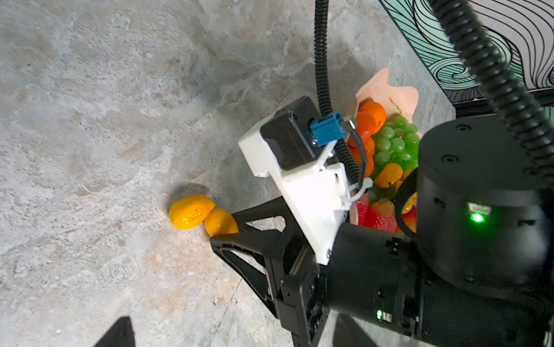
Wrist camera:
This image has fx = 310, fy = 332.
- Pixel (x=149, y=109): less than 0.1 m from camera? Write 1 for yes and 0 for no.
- 0
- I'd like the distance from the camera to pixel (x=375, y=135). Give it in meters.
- 0.46 m
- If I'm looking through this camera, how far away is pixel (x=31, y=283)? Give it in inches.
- 7 in
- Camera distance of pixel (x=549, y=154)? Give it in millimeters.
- 116 mm
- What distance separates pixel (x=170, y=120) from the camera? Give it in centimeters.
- 25 cm
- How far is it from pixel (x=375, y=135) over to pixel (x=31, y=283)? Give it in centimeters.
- 42 cm
